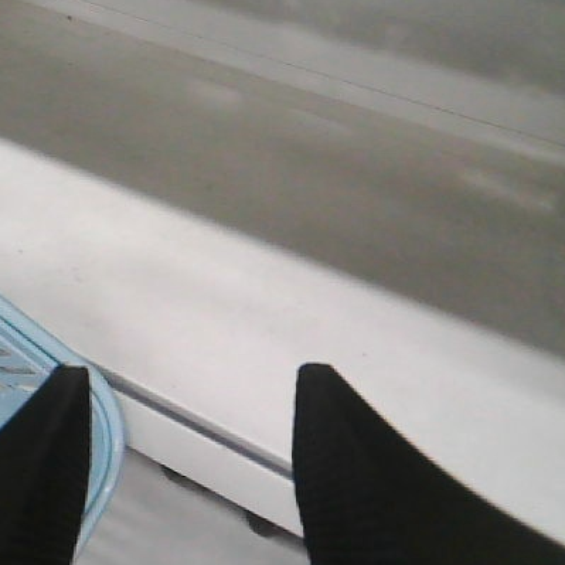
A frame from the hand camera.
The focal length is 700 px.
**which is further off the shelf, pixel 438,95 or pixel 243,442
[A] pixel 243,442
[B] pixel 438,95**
[B] pixel 438,95

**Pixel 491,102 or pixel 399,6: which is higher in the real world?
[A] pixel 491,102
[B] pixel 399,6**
[B] pixel 399,6

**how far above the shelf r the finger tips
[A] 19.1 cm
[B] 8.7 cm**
[A] 19.1 cm

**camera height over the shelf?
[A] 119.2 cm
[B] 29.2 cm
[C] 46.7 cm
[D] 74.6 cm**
[B] 29.2 cm

